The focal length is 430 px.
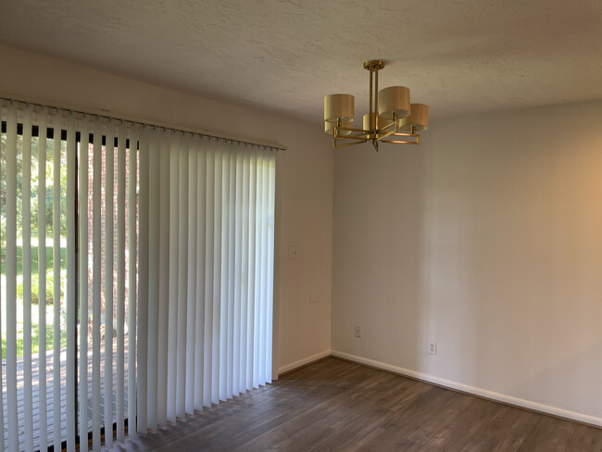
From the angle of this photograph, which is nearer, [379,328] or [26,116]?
[26,116]

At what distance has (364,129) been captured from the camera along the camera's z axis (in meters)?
2.44

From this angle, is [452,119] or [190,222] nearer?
[190,222]

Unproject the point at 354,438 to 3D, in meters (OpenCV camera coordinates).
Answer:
(0.37, 1.47, 2.97)

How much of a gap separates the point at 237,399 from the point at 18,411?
158cm

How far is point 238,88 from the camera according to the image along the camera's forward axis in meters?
3.06

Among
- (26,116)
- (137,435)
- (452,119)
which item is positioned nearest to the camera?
(26,116)

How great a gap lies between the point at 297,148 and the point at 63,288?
240 centimetres

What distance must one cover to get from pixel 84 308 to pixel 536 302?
3.32m

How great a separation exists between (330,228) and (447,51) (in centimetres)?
258

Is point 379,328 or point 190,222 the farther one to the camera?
point 379,328

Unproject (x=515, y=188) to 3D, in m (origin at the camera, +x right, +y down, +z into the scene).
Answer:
(1.76, -0.31, 3.53)

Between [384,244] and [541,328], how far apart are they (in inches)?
59.9

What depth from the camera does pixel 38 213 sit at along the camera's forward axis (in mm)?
2416

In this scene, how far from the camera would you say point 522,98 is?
3.18m

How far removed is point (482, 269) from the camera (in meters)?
3.69

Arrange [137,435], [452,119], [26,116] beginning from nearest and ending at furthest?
[26,116] → [137,435] → [452,119]

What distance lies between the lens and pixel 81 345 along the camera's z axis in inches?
103

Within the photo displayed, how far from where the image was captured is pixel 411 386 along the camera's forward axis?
389cm

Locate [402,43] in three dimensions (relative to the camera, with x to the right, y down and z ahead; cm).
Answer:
(52, -93, 220)

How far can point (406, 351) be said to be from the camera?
416 cm

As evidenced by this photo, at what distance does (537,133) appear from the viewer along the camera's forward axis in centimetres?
342

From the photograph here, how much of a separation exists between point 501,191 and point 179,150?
2.62 metres
